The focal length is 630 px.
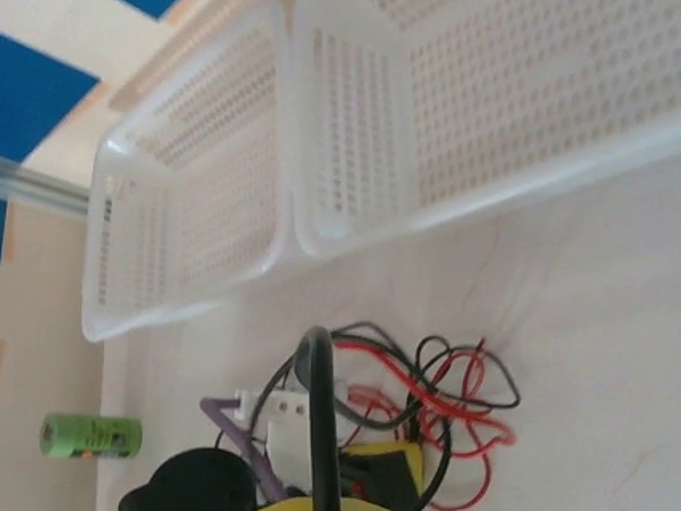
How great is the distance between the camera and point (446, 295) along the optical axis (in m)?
0.49

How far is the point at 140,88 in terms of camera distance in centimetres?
78.1

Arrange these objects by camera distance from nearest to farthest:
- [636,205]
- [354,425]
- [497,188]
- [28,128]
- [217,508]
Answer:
[217,508] → [497,188] → [636,205] → [354,425] → [28,128]

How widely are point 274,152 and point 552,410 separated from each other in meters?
0.40

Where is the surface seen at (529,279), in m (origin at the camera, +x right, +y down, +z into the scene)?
(0.133, 0.017, 0.449)

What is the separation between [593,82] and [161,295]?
1.709ft

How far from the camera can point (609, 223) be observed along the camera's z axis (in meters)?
0.42

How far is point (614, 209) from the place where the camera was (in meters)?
0.42

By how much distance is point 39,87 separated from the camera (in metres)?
0.76

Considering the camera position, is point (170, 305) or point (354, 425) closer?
point (354, 425)

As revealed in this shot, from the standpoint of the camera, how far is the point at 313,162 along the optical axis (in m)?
0.50

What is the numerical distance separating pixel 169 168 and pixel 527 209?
0.49 m

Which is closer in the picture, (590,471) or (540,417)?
(590,471)

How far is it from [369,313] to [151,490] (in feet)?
0.89

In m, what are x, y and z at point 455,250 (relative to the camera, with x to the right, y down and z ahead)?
(0.090, -0.003, 0.499)

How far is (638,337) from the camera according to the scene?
0.39m

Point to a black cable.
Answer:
[319,449]

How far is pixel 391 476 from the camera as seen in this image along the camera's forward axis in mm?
419
